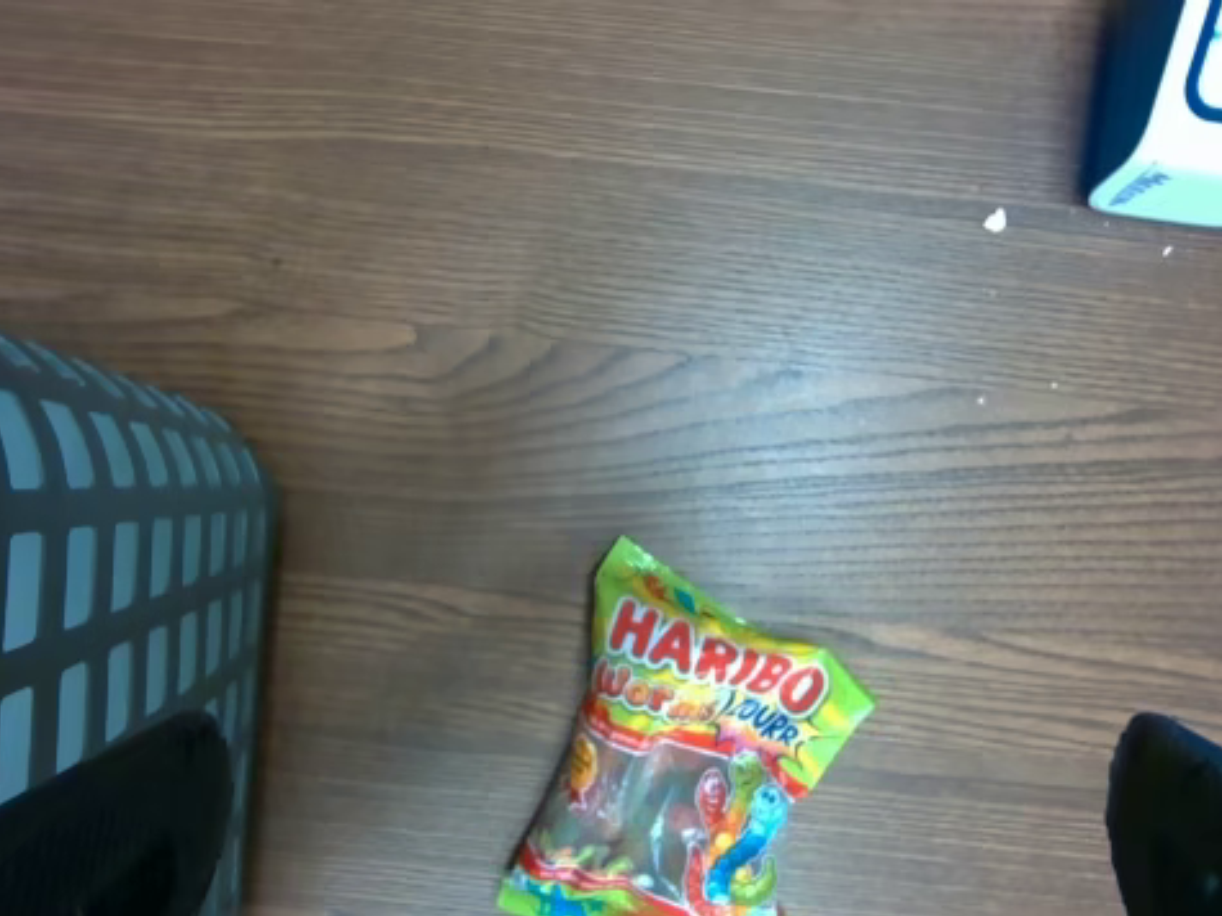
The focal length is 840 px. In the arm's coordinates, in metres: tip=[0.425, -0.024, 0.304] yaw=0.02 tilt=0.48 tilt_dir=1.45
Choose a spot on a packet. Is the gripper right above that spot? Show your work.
Packet: at (724, 708)
Spot straight below the gripper: (613, 548)
Gap right in the image ≈ 0.050 m
Gap up in the image ≈ -0.070 m
Image right, in the arm's axes = (cos(yaw), sin(yaw)) = (cos(0.02), sin(0.02)) = (1.000, 0.020)
Image up, in the arm's axes = (-sin(yaw), cos(yaw)) = (-0.020, 1.000)
Move = gap right × image right + gap up × image up = 0.050 × (1.000, 0.020) + (-0.070) × (-0.020, 1.000) = (0.051, -0.069) m
Goal = tip + move = (0.425, -0.024) + (0.051, -0.069) = (0.476, -0.093) m
Length of the move = √(0.051² + (-0.069)²) = 0.086 m
Lined up (within 0.02 m)? 0.086 ≥ 0.02, so no
